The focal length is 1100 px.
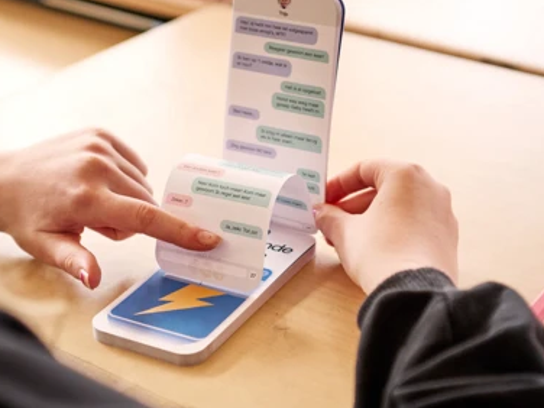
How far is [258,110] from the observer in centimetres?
96

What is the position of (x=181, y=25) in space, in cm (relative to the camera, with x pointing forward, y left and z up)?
(143, 12, 23)

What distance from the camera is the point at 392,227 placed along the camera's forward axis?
2.81 feet

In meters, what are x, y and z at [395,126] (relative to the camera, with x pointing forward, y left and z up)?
(1.16, -0.13, 0.08)

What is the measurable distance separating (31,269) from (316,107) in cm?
28

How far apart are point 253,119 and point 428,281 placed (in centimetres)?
27

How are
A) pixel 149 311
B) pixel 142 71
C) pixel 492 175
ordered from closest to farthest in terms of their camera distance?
pixel 149 311, pixel 492 175, pixel 142 71

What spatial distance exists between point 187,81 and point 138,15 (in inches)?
13.3

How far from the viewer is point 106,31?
156cm

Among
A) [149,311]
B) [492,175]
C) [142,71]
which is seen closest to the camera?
[149,311]

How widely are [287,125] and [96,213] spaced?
181mm

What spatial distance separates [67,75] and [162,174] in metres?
0.30

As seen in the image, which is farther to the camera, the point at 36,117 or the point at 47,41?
the point at 47,41

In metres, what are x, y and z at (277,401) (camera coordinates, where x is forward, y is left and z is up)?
(0.78, 0.00, -0.14)

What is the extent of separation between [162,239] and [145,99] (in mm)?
371

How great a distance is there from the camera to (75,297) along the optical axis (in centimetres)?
89

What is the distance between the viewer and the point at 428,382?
653 millimetres

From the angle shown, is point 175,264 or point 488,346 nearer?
point 488,346

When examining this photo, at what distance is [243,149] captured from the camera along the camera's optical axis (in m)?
0.98

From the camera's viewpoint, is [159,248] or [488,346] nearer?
[488,346]

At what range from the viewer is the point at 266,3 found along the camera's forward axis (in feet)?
3.04

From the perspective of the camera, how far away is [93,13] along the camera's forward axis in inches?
62.0

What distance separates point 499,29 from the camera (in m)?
1.38
